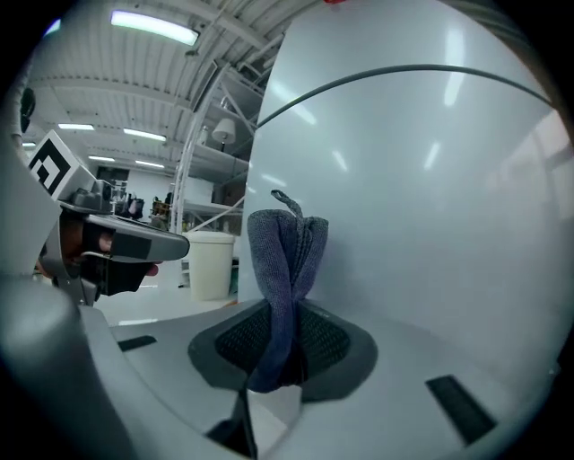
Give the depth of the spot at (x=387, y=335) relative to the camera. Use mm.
Roughly 85 millimetres.

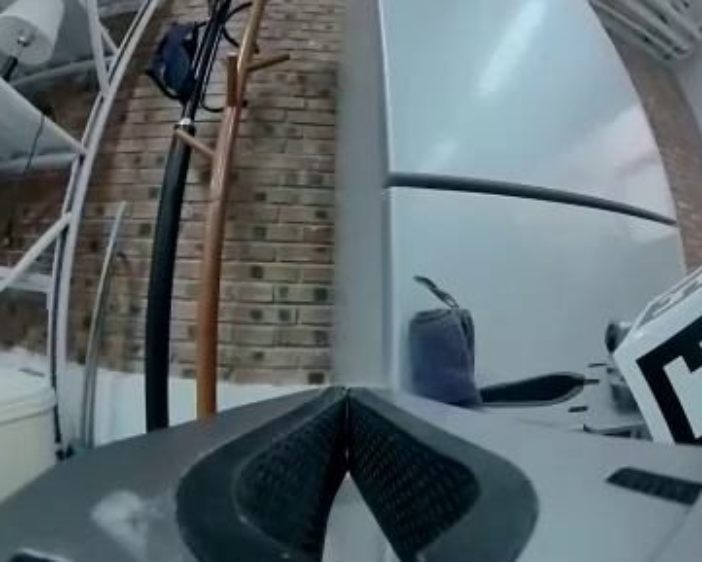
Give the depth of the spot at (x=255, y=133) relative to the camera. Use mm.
Roughly 849 millimetres.

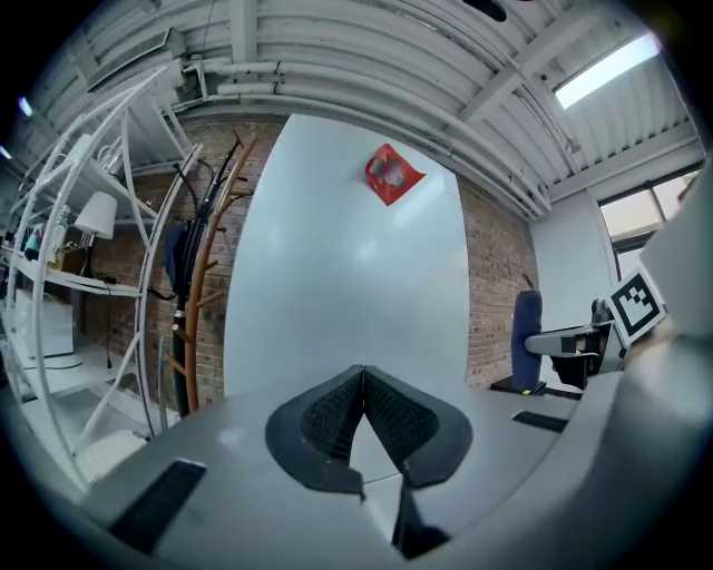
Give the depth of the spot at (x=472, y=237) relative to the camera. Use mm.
Roughly 1322 millimetres.

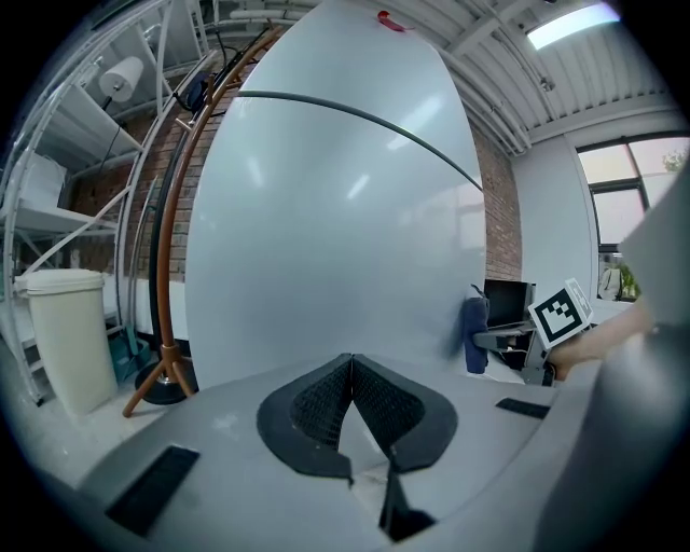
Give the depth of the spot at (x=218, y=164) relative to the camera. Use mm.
Roughly 128 millimetres.

